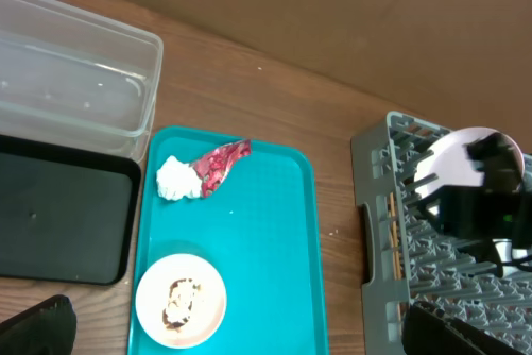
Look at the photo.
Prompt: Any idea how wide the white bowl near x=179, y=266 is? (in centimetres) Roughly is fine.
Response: Approximately 12 centimetres

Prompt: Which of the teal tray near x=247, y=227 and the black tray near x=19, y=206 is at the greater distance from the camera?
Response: The teal tray

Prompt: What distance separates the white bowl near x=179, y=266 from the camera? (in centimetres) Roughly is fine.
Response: Approximately 48 centimetres

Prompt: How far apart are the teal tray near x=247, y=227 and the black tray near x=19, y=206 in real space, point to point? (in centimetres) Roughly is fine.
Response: Approximately 34 centimetres

